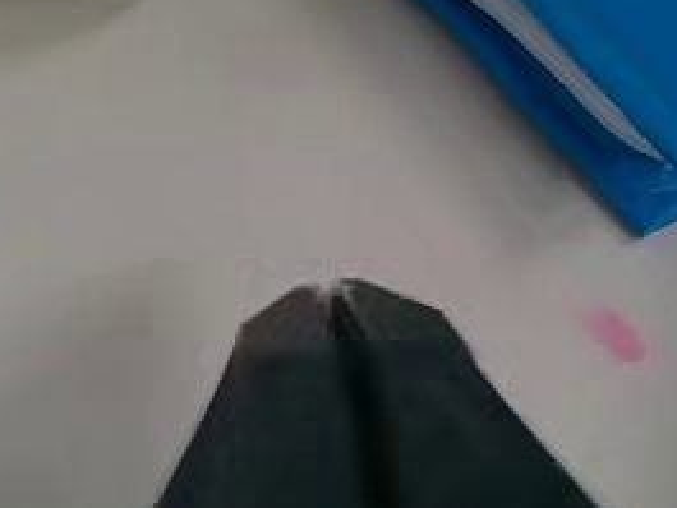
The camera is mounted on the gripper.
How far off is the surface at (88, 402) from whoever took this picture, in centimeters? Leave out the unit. 12.8
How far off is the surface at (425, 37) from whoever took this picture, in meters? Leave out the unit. 0.182
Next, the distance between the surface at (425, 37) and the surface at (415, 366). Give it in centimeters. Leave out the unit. 11.6
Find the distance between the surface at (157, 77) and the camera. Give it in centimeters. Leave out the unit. 16.2
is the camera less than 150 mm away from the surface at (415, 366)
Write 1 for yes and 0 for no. 1
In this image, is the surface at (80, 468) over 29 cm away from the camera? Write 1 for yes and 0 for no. 0
